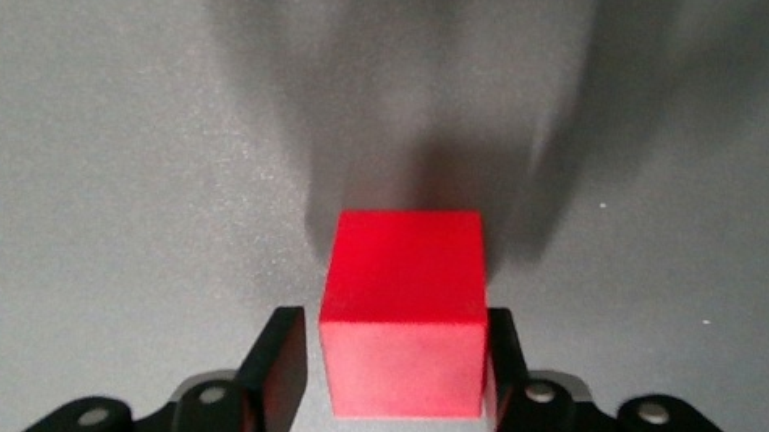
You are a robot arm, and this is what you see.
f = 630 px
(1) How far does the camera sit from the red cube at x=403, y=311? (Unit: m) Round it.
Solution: I'd say 0.13 metres.
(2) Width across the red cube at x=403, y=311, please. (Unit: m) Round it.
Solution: Just about 0.04 metres.
